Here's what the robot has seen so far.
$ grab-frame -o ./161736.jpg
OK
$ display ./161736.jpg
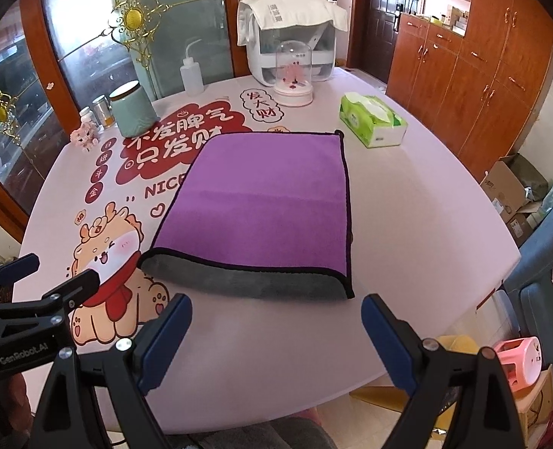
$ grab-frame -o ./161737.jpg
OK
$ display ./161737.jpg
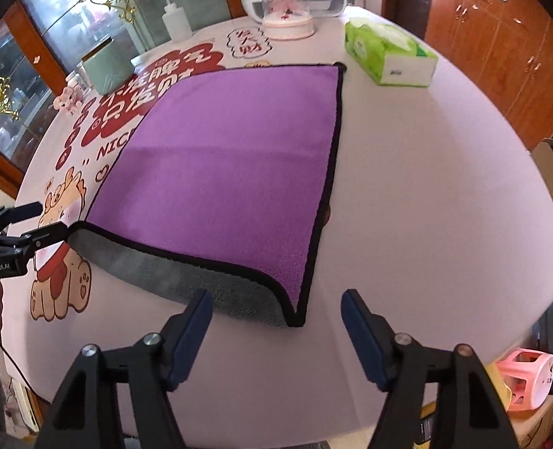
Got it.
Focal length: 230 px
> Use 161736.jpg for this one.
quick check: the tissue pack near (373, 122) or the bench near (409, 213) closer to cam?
bench
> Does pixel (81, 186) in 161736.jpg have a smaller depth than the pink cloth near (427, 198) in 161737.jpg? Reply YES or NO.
NO
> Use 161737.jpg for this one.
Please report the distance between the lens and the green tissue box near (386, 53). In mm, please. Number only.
217
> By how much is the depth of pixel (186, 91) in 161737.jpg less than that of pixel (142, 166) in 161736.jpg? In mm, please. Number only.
135
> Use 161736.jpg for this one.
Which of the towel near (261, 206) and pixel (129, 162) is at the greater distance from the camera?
pixel (129, 162)
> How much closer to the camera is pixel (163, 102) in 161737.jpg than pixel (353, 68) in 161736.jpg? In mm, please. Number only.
2431
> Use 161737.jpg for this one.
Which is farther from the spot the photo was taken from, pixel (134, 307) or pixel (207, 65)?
pixel (207, 65)
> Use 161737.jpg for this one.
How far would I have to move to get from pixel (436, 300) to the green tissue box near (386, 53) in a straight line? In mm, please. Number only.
294
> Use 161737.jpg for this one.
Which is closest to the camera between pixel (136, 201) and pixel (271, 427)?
pixel (271, 427)
